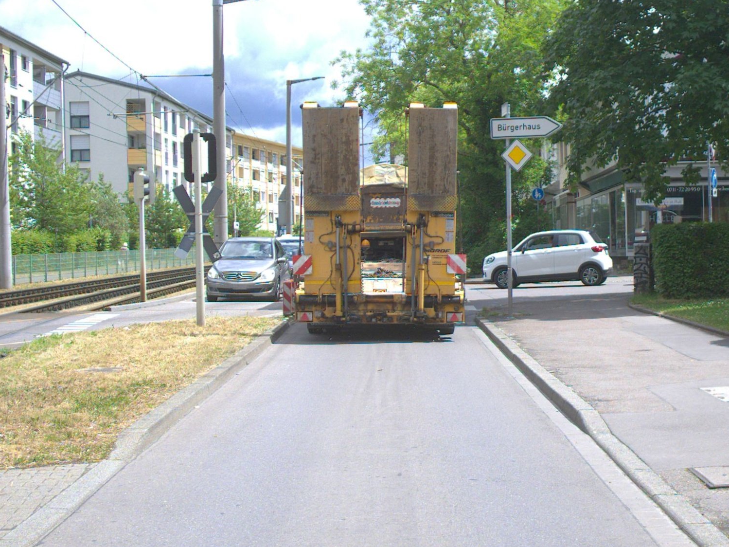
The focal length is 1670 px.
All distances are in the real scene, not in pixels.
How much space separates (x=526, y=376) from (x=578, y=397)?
136 inches

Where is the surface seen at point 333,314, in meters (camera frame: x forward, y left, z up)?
(24.50, 0.45, -0.59)

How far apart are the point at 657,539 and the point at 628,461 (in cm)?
292

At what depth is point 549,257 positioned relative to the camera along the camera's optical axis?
45905 millimetres

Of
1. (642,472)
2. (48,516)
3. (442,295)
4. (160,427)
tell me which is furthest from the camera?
(442,295)

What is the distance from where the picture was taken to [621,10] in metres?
31.4

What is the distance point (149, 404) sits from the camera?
14654mm

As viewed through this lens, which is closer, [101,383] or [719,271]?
[101,383]

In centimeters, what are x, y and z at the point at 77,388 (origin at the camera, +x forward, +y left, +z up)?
(1615, 278, -110)

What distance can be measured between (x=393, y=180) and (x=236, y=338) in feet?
43.5

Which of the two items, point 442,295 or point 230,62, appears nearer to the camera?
point 442,295

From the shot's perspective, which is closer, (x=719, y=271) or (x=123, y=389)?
(x=123, y=389)

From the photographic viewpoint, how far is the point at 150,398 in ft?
49.6

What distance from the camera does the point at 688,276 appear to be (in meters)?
31.4

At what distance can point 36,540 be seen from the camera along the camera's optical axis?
8373 millimetres

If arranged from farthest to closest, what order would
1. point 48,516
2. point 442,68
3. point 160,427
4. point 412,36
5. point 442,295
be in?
point 412,36 → point 442,68 → point 442,295 → point 160,427 → point 48,516

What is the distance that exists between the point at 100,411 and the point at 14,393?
2.34 metres

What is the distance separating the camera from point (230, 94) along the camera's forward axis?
56.7 metres

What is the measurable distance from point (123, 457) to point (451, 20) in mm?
45886

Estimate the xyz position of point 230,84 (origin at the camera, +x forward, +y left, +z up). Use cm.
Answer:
(5666, 454, 638)

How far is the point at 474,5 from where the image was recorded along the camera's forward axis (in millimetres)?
53778

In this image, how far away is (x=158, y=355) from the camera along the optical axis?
20.0m

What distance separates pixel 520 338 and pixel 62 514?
14.5 meters
